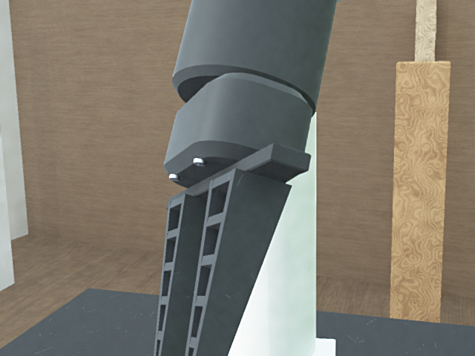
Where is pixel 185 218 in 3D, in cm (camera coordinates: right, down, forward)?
(-2.1, 1.6, 27.2)

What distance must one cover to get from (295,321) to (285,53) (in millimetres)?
347

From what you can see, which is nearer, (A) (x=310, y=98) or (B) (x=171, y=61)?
(A) (x=310, y=98)

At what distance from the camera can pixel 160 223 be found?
14.547 feet

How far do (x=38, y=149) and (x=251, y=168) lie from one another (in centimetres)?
480.2

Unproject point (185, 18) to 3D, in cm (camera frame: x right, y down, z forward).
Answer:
(-31.8, -97.3, 406.7)

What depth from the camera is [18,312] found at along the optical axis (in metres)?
3.515

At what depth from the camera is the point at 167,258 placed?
0.931 feet

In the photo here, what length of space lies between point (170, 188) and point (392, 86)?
1.587 metres

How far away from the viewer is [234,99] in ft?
0.764

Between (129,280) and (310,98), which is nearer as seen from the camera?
(310,98)

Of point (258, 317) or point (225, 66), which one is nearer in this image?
point (225, 66)

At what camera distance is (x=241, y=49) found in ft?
0.804

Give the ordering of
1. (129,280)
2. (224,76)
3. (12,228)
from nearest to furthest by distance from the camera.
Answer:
(224,76) → (129,280) → (12,228)

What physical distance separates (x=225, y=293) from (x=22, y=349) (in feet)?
3.216

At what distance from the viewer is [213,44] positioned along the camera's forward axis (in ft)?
0.816

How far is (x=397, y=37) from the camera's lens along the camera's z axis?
11.548ft

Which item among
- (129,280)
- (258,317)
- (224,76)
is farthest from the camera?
(129,280)

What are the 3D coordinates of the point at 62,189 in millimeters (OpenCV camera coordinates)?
(-1246, 82, 4766)

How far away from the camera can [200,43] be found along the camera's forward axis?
25.3 centimetres

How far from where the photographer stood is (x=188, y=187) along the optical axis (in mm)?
288

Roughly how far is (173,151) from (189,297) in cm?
5.8
